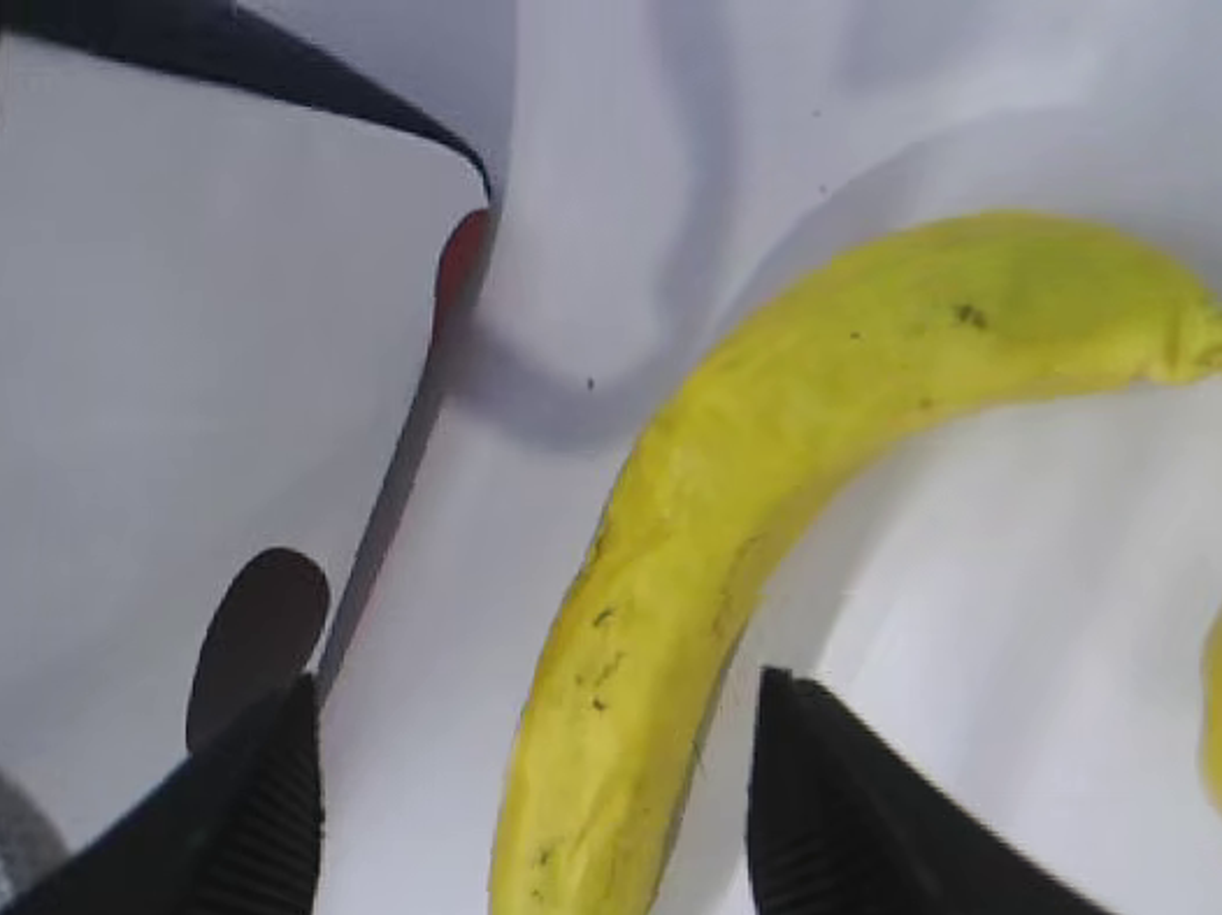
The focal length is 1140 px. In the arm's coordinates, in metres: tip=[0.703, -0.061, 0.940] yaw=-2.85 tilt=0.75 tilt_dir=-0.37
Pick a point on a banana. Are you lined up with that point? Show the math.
Banana: pixel (767, 535)
Where the gripper would land if lowered vertically: (893, 645)
Error right in the image ~ -0.012 m
Error up in the image ~ 0.022 m
Image right, in the arm's axes = (cos(yaw), sin(yaw)) = (cos(-2.85), sin(-2.85)) = (-0.958, -0.287)
Image up, in the arm's axes = (-sin(yaw), cos(yaw)) = (0.287, -0.958)
Move = error right * image right + error up * image up = -0.012 * (-0.958, -0.287) + 0.022 * (0.287, -0.958) = (0.018, -0.018) m
New position = tip + move = (0.703, -0.061) + (0.018, -0.018) = (0.721, -0.079) m
Length of the move = sqrt(0.018**2 + (-0.018)**2) = 0.025 m
Lined up (within 0.02 m)? 0.025 >= 0.02, so no
